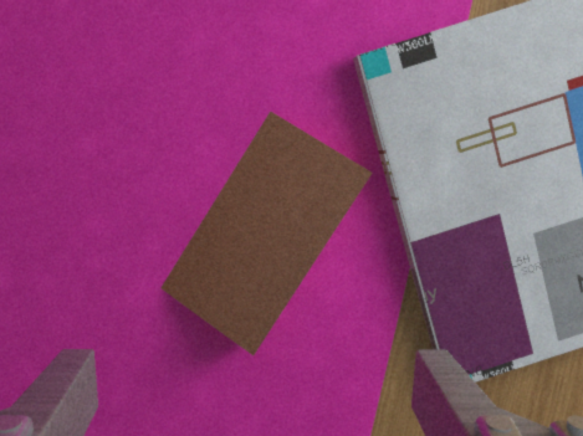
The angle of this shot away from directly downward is 10 degrees.
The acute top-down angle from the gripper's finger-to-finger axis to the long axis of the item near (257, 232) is 58 degrees.
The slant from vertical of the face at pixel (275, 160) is 69 degrees.
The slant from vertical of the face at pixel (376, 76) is 90 degrees.
